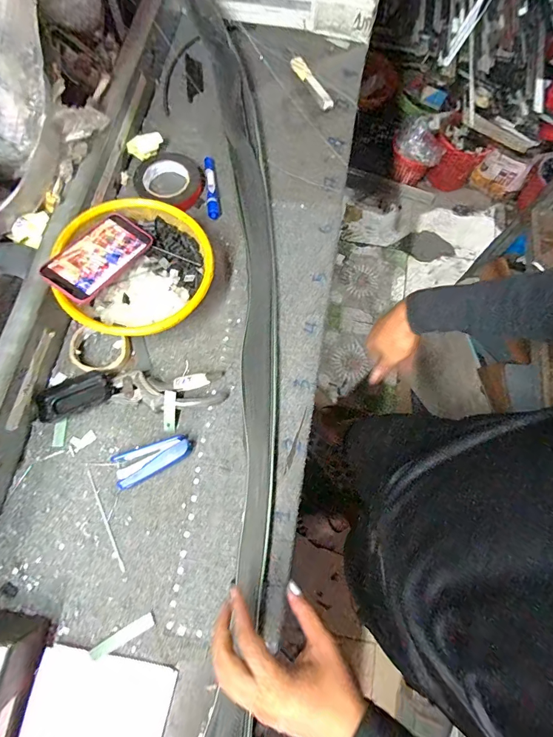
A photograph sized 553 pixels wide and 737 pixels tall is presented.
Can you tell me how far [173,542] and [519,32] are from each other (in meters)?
2.176

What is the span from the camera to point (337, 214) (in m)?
0.694

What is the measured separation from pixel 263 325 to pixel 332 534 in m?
1.001

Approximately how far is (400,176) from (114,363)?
1.751 metres

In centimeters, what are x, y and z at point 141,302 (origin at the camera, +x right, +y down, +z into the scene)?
(-21.5, -10.5, 58.6)

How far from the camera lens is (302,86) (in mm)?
763

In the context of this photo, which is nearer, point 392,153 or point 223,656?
point 223,656

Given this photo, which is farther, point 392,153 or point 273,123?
point 392,153

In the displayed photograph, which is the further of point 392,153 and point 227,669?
point 392,153

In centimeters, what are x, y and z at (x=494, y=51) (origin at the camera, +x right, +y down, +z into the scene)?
(90.1, -131.0, 152.2)

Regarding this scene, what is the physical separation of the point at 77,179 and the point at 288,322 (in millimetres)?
412

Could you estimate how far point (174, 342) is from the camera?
613 mm

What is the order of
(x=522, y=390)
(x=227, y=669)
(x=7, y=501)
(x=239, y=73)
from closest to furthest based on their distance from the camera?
1. (x=227, y=669)
2. (x=7, y=501)
3. (x=239, y=73)
4. (x=522, y=390)

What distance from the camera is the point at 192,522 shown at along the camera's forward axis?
0.530 meters

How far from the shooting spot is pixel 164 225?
615 mm

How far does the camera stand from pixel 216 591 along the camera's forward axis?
1.626ft

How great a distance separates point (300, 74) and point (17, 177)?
59.2 cm

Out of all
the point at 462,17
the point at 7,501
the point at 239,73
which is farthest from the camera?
the point at 462,17

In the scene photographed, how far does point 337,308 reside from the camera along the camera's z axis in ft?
5.492

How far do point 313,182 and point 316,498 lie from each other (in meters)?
1.085

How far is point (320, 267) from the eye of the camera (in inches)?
25.88

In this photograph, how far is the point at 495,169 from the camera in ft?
5.681

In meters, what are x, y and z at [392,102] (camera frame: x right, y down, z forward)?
(0.530, -1.223, 1.690)
